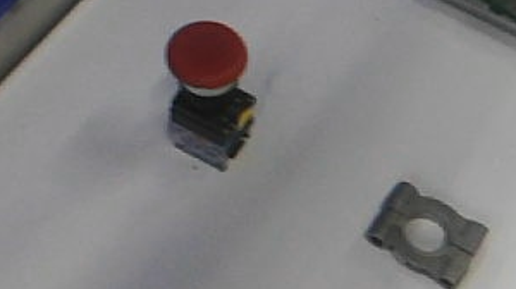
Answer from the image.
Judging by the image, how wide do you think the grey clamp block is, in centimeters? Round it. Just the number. 5
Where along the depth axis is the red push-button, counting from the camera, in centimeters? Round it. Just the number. 39
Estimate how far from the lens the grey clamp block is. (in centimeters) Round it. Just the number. 44
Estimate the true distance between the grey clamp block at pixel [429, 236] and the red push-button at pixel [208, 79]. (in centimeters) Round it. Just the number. 14
